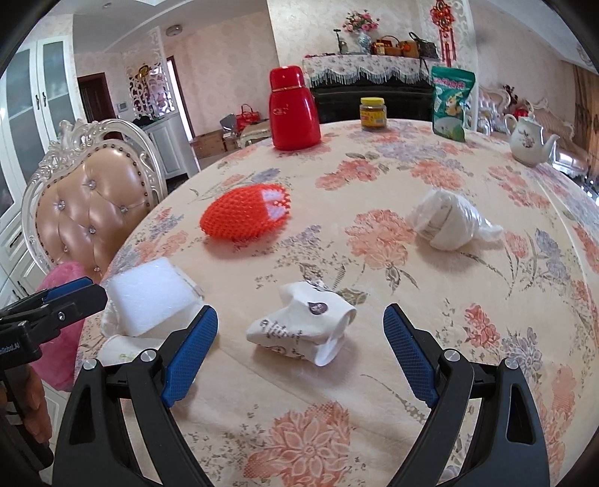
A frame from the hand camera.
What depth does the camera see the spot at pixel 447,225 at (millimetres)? 208 millimetres.
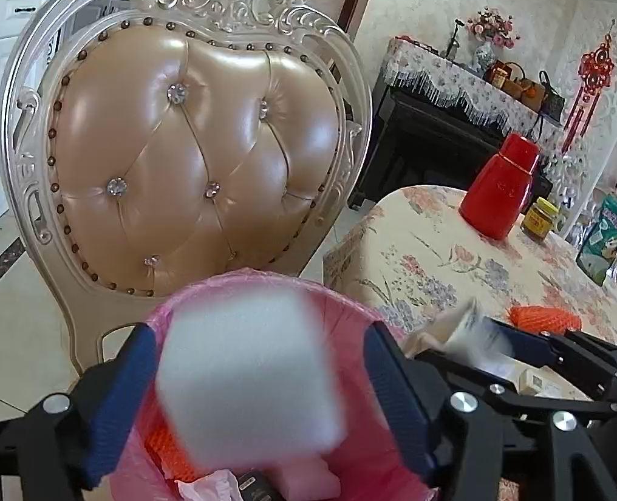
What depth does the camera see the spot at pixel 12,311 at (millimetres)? 942 millimetres.
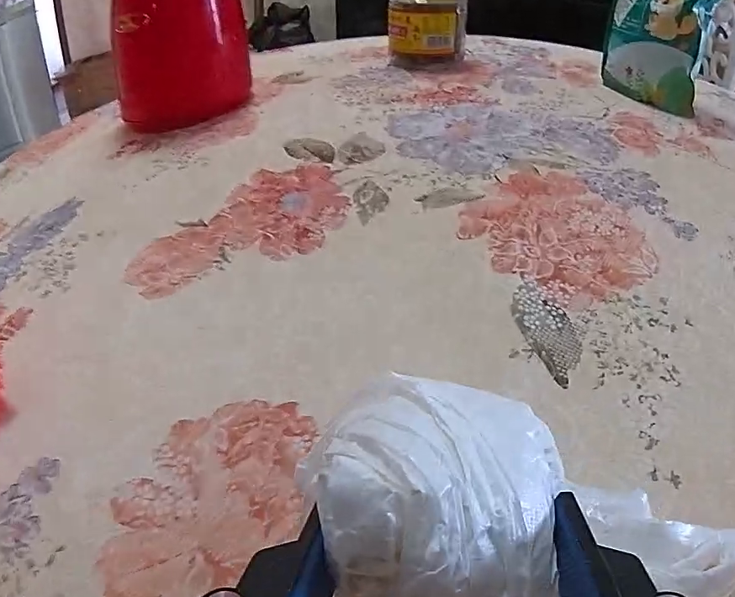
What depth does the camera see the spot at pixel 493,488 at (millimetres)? 92 millimetres.
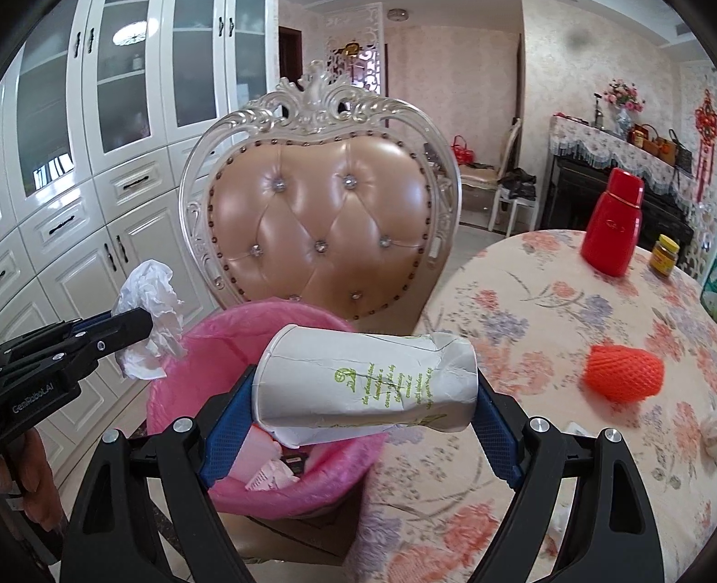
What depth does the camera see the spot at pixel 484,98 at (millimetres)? 2788 millimetres.
